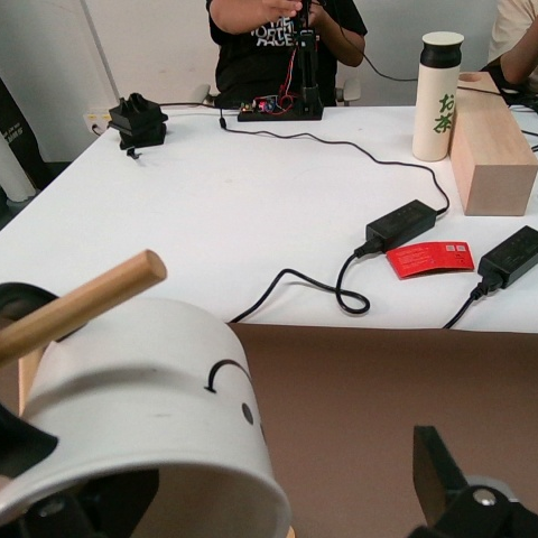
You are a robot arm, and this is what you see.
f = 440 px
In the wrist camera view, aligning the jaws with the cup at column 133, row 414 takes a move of 0.04 metres left and 0.02 metres up.
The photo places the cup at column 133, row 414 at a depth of 0.13 metres.
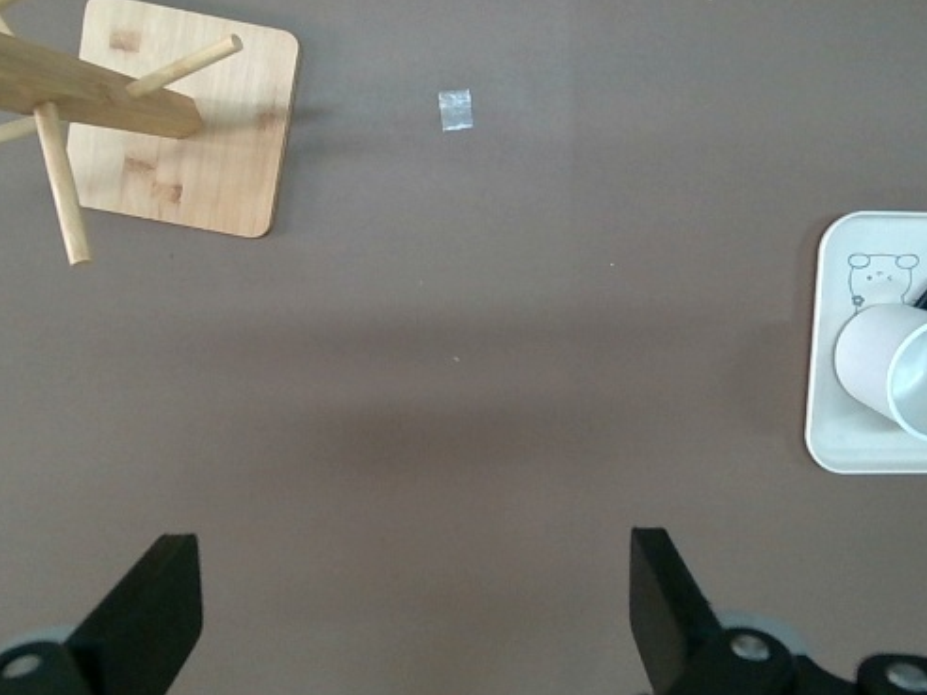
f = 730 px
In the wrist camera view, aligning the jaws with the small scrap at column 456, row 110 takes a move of 0.00 metres right and 0.15 metres up.
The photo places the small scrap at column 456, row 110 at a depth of 0.57 metres.
